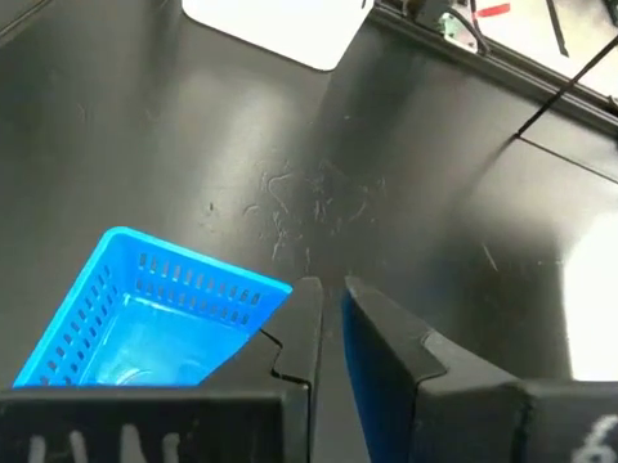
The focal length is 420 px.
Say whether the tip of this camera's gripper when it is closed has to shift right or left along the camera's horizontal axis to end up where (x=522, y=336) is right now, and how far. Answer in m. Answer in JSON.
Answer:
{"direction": "right", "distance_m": 0.174}

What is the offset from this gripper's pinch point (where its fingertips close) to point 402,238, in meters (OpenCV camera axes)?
(0.075, -0.012, 0.269)

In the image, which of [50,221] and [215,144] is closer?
[50,221]

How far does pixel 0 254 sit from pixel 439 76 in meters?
0.519

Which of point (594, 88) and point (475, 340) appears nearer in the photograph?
point (475, 340)

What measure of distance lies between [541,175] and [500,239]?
14.6cm

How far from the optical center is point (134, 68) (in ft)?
1.259

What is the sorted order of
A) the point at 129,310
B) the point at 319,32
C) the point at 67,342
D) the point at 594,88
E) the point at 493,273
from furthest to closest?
the point at 594,88
the point at 319,32
the point at 493,273
the point at 129,310
the point at 67,342

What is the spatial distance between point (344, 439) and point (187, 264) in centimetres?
14.9

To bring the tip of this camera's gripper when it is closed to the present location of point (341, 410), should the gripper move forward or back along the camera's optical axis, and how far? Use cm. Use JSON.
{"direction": "forward", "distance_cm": 16.8}

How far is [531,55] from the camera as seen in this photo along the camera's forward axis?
65.4 cm

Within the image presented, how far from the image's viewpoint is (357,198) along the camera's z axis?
1.267 feet

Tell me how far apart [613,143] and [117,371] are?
2.306 ft

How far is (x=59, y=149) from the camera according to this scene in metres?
0.312

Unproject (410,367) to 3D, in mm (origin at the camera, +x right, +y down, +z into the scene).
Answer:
(15, 21, 65)

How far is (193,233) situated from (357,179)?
0.166 metres

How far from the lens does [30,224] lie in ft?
0.900

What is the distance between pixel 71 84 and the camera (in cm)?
35.0

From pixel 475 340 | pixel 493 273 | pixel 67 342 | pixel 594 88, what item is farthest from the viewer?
pixel 594 88

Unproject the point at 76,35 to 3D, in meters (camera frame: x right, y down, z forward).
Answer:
(-0.216, -0.182, 0.382)

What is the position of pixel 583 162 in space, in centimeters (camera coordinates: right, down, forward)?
(36.3, -9.1, 56.0)

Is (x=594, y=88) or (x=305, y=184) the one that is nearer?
(x=305, y=184)

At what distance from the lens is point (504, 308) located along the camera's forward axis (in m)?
0.373

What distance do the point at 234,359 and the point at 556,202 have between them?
0.520 metres

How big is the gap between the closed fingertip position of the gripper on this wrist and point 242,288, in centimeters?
15.0

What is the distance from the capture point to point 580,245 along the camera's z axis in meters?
0.461

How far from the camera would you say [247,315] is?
26.9cm
